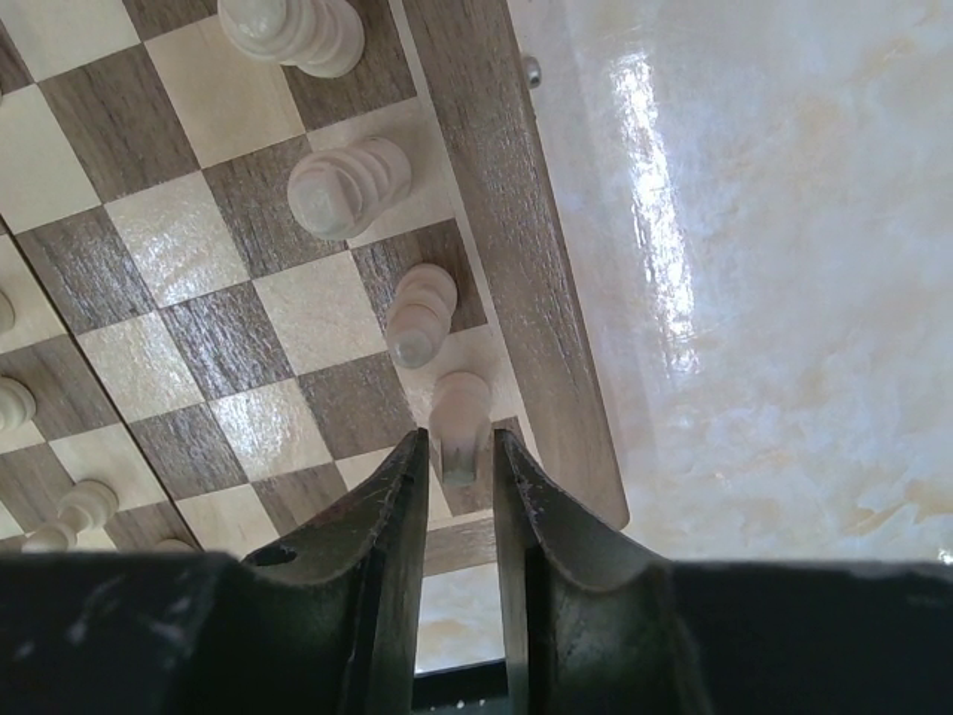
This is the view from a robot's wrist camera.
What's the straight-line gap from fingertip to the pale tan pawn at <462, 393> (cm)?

Roughly 1.7 cm

